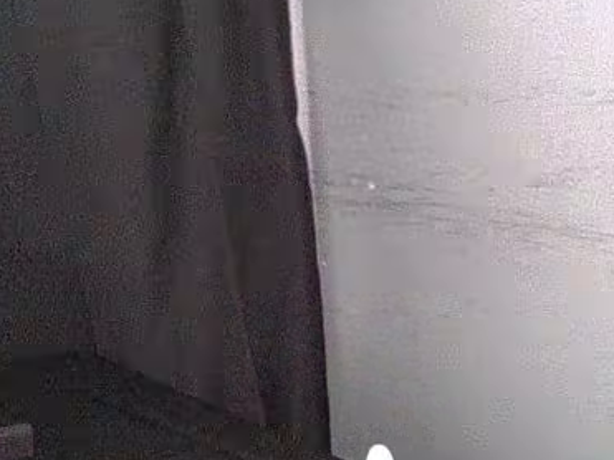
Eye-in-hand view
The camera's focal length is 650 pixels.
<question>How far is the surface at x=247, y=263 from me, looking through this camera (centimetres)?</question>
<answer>89.3 centimetres</answer>
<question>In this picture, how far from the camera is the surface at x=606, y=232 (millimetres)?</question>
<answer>647 millimetres</answer>
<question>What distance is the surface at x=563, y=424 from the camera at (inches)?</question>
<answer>28.3 inches</answer>
